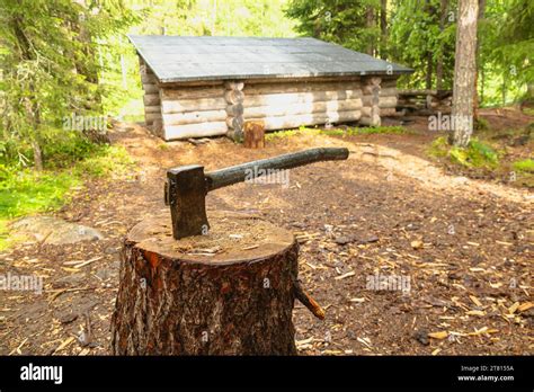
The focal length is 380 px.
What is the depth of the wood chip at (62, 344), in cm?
343.9
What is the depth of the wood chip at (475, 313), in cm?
377.0
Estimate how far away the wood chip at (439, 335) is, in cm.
346.9
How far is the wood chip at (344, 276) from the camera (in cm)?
456.6
